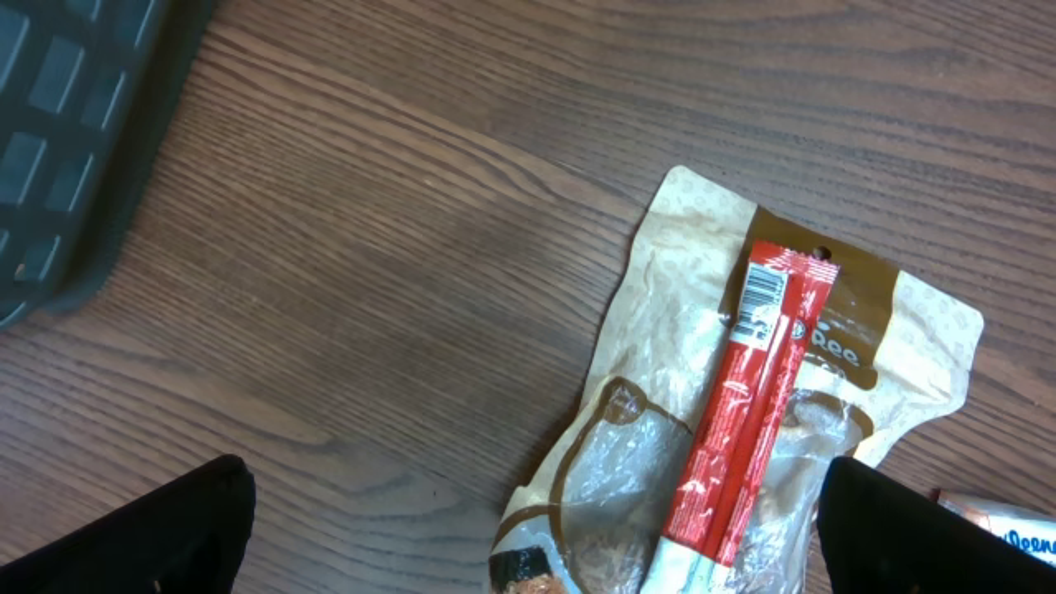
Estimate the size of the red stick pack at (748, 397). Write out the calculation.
Real size ≈ 12.4 cm
Edges: (697, 551), (797, 252)
Size in the image = sqrt((797 - 697)^2 + (551 - 252)^2) = 315 px
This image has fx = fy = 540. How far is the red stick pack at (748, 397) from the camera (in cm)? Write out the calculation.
Distance from the camera = focal length * real size / size in the image = 540 * 12.4 / 315 = 21.3 cm
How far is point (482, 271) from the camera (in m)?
0.256
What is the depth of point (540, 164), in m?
0.255
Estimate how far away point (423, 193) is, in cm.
25.8
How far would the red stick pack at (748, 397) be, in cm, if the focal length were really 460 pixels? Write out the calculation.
Distance from the camera = focal length * real size / size in the image = 460 * 12.4 / 315 = 18.1 cm
